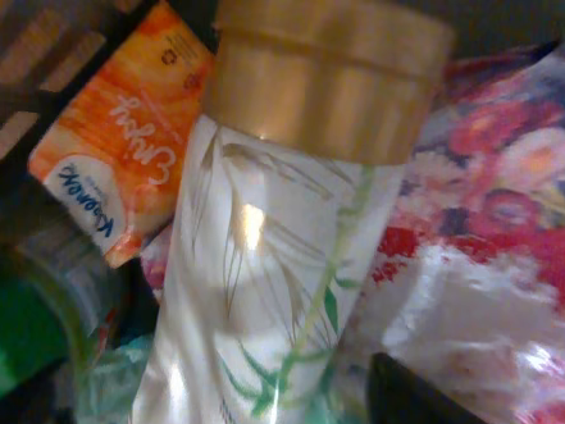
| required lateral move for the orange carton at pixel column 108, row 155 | Left. |
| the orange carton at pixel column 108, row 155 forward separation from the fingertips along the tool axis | 2.5 inches. |
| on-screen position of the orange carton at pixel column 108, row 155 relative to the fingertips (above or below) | Above. |
